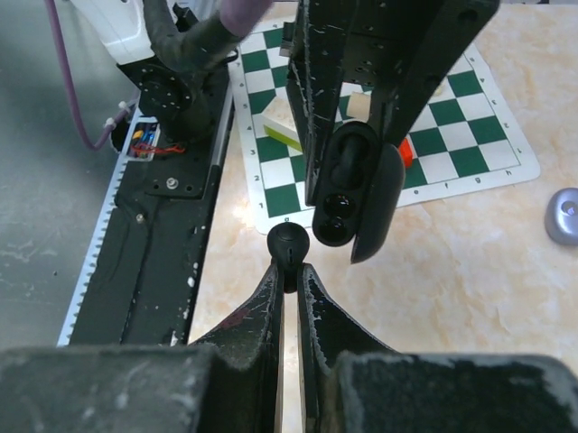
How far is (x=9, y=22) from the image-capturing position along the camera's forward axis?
624mm

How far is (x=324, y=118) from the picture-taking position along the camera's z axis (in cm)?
18.8

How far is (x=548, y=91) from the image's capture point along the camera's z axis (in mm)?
481

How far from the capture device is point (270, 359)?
0.065m

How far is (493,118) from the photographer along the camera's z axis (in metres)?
0.471

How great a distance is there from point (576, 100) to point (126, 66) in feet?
1.712

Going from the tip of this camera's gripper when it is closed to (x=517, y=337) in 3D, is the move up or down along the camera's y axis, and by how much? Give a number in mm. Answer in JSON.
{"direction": "down", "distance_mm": 96}

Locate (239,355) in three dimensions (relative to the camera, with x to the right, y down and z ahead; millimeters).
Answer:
(-9, 25, 69)

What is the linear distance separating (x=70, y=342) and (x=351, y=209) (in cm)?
35.1

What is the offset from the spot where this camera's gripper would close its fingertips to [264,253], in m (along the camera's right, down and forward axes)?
(-0.028, 0.018, 0.279)

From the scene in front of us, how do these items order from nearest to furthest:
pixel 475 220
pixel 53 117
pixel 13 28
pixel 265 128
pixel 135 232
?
1. pixel 475 220
2. pixel 135 232
3. pixel 265 128
4. pixel 53 117
5. pixel 13 28

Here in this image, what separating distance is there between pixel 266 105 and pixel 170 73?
0.128 m

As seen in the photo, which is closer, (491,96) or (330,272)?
(330,272)

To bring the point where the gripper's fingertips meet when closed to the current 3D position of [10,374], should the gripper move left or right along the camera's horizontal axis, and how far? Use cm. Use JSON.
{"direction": "left", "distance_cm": 2.5}

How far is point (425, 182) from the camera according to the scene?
442mm

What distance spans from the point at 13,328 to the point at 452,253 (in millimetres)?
465

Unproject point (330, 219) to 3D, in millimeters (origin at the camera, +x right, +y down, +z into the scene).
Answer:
(22, 2, 202)

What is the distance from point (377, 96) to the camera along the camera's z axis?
0.710 feet

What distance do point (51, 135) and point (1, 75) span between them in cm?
15.3

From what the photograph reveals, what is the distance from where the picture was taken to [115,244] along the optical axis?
0.442m

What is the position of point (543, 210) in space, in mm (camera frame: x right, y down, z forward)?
(280, -7, 416)

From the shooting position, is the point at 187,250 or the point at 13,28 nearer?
the point at 187,250

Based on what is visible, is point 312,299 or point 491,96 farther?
point 491,96

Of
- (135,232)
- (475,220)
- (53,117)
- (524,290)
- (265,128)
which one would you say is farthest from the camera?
(53,117)

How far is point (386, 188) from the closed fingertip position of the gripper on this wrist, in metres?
0.060

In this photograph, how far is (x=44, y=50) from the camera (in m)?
0.591

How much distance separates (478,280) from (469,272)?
1.2 cm
